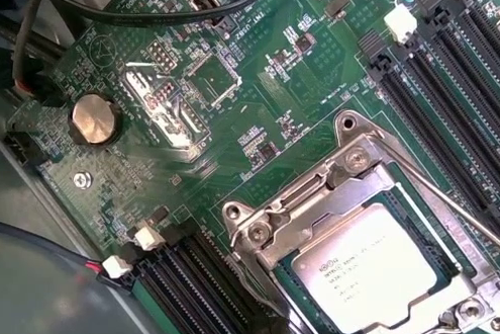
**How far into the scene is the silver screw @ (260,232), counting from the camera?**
Somewhere near 6.3 inches.

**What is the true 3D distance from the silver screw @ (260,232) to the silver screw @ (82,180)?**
Straight line: 3.3 inches.

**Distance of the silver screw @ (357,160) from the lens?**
It's 5.7 inches away.

